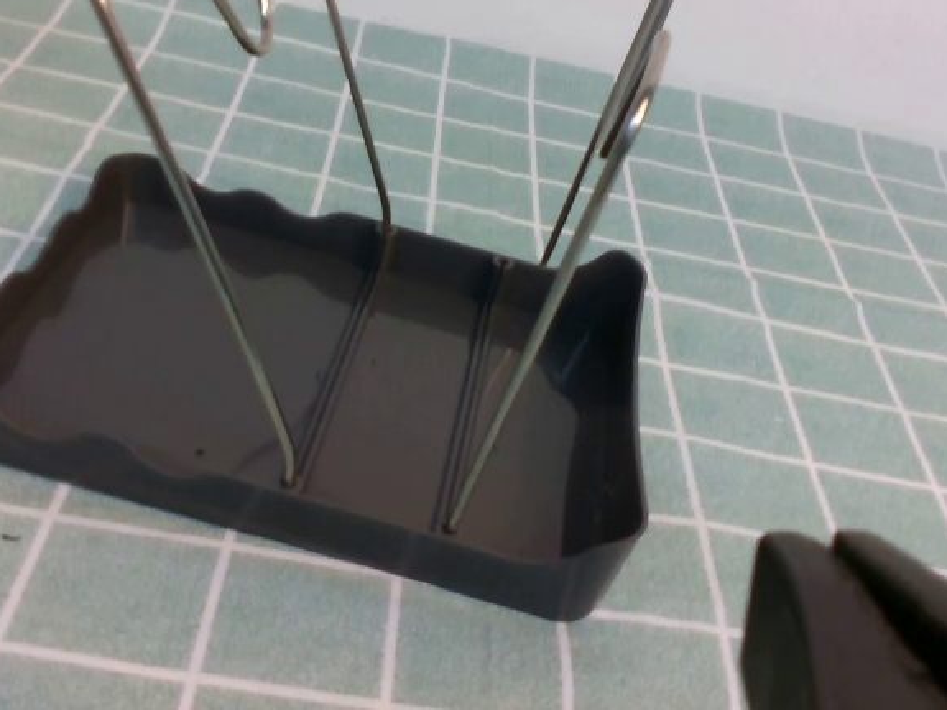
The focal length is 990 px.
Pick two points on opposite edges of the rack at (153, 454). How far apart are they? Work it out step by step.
Physical size: about 22.2 cm
Edge pixels: (56, 228), (643, 275)
Size in the image = sqrt((643 - 56)^2 + (275 - 228)^2) = 589 px
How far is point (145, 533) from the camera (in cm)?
30.1
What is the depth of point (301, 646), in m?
0.285
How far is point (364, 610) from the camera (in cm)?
29.9
